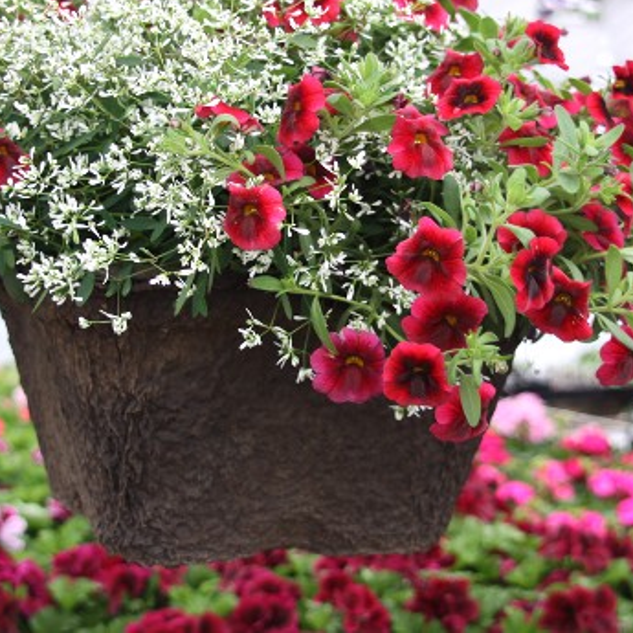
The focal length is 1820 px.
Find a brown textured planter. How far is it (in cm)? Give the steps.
Pixel: (221, 441)
Edge pixels: (19, 371), (448, 514)
Size in the image = sqrt((448 - 19)**2 + (514 - 371)**2) = 452 px
Real size ~ 27.5 cm
Distance from the camera = focal length * real size / size in the image = 1820 * 27.5 / 452 = 110.7 cm
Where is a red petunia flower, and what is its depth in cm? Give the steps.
Pixel: (430, 259)
Edge pixels: (389, 270), (465, 248)
Size in the image = sqrt((465 - 389)**2 + (270 - 248)**2) = 79 px
Real size ~ 4.3 cm
Distance from the camera = focal length * real size / size in the image = 1820 * 4.3 / 79 = 99.1 cm
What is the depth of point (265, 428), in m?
1.104
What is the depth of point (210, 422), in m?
1.090
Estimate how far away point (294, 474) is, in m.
1.121
